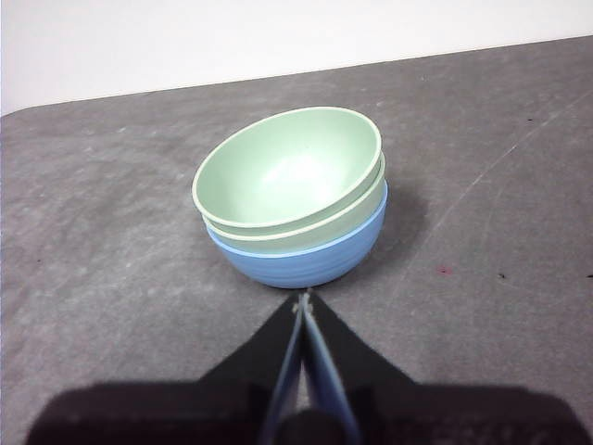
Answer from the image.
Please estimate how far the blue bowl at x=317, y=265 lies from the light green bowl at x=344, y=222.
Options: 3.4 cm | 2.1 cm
3.4 cm

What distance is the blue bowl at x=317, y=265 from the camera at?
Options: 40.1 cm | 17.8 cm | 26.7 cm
26.7 cm

